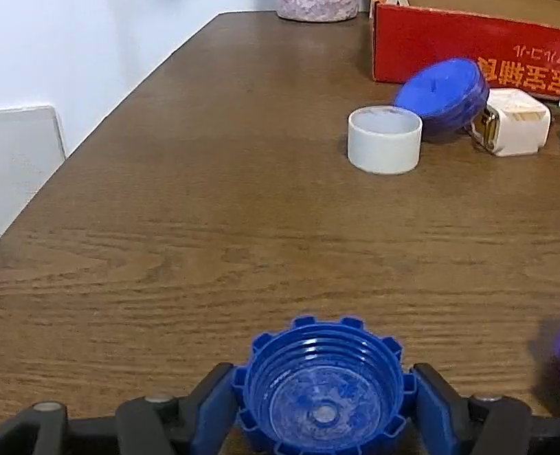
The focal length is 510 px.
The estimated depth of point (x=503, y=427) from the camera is 86 millimetres.
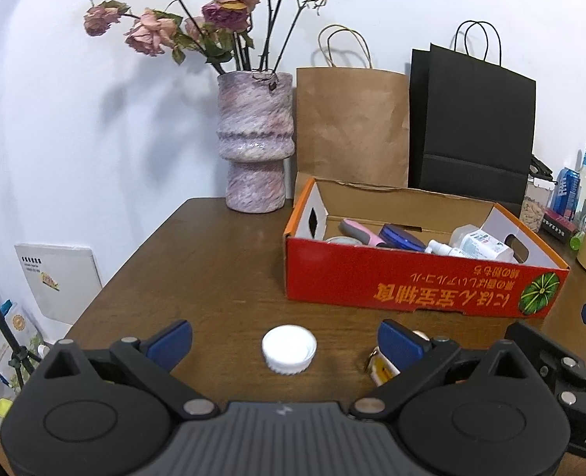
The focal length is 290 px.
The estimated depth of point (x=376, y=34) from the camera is 439 millimetres.
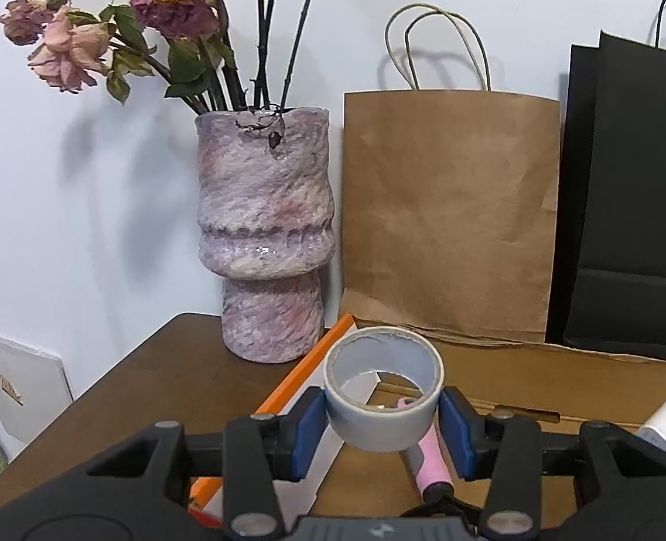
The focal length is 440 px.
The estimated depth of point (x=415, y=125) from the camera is 369 millimetres.
